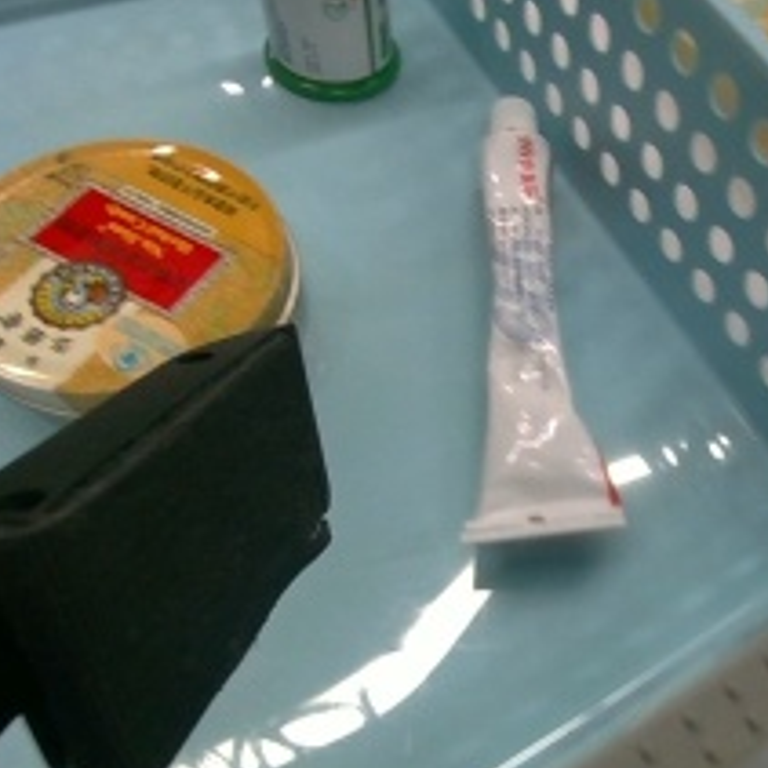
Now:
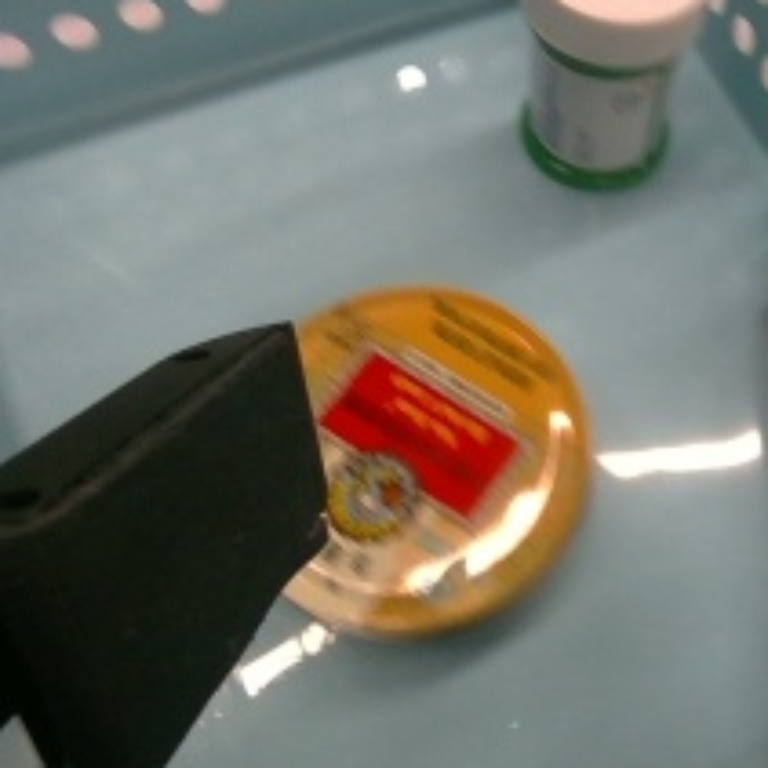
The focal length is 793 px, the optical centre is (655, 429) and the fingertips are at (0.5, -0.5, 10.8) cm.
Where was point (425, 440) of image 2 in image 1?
[133, 252]
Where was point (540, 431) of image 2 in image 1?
[244, 246]
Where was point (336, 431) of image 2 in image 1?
[51, 247]
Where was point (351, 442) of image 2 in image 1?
[64, 255]
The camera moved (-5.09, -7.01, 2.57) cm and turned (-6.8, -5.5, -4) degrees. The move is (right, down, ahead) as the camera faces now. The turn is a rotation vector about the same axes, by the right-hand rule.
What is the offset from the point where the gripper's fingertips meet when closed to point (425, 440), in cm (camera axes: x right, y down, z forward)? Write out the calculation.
Match in image 1: (133, 252)
Lens distortion: small
With the camera's turn undone = (133, 252) rotated by (6.8, 5.5, 4) degrees = (236, 130)
Parallax in y = 130 - 440 = -310 px
Pixels from centre = 130 - 429 = -299 px
Depth = (focal length × move down - pixels from centre × move ahead) / parallax = (793 × (-7.01) - (-299) × 2.57) / (-310) = (-5558.93 - (-768.43)) / (-310) = -4790.5 / (-310) = 15.5 cm
Right of the camera = (x - centre x) × depth / focal length = (425 - 655) × 15.5 / 793 = -4.5 cm
Down from the camera = (y - centre y) × depth / focal length = (440 - 429) × 15.5 / 793 = 0.2 cm
From the fingertips = (right, down, depth) - fingertips = (-4.5, 0.2, 15.5) - (0.5, -0.5, 10.8) = (-5.0, 0.7, 4.7) cm
Between the fingers? no
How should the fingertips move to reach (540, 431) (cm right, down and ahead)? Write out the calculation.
Match in image 1: (244, 246)
Lens distortion: small
With the camera's turn undone = (244, 246) rotated by (6.8, 5.5, 4) degrees = (340, 128)
Parallax in y = 128 - 431 = -303 px
Pixels from centre = 128 - 429 = -301 px
Depth = (focal length × move down - pixels from centre × move ahead) / parallax = (793 × (-7.01) - (-301) × 2.57) / (-303) = (-5558.93 - (-773.57)) / (-303) = -4785.36 / (-303) = 15.8 cm
Right of the camera = (x - centre x) × depth / focal length = (540 - 655) × 15.8 / 793 = -2.3 cm
Down from the camera = (y - centre y) × depth / focal length = (431 - 429) × 15.8 / 793 = 0.0 cm
From the fingertips = (right, down, depth) - fingertips = (-2.3, 0.0, 15.8) - (0.5, -0.5, 10.8) = (-2.8, 0.5, 5.0) cm
Between the fingers? no
